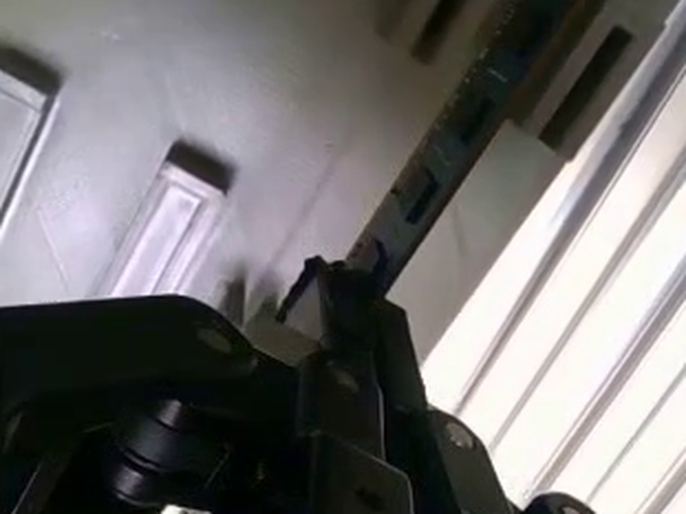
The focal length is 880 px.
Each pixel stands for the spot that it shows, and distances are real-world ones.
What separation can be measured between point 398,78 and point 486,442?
0.115 metres

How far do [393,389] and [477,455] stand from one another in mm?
17

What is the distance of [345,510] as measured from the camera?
0.084m

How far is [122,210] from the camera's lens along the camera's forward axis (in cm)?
22.4

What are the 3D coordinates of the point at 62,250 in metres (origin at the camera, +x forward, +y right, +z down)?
(0.226, -0.073, -0.001)

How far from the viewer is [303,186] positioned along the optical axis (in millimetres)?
226

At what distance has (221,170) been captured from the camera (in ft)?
0.732

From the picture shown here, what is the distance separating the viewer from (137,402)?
97 mm

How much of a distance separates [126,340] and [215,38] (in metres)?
0.128

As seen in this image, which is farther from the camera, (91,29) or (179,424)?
(91,29)

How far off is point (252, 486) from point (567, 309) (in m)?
0.165

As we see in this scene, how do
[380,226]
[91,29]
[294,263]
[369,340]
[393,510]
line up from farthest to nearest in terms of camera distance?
[294,263] > [91,29] > [380,226] > [369,340] > [393,510]

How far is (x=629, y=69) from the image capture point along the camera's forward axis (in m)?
0.201

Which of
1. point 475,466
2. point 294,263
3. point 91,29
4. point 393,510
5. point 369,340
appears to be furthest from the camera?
point 294,263

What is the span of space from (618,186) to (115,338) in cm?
17.5

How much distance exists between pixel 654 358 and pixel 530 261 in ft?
0.169

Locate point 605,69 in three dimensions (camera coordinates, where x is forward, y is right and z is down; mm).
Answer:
(201, 58, -41)

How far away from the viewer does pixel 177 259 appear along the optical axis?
0.739 feet

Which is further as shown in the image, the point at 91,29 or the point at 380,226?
the point at 91,29

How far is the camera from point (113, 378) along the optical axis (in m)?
0.093

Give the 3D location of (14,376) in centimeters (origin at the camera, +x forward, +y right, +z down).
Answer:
(8.5, -3.3, 1.2)

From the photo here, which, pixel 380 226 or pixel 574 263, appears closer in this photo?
pixel 380 226

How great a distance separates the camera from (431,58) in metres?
0.216
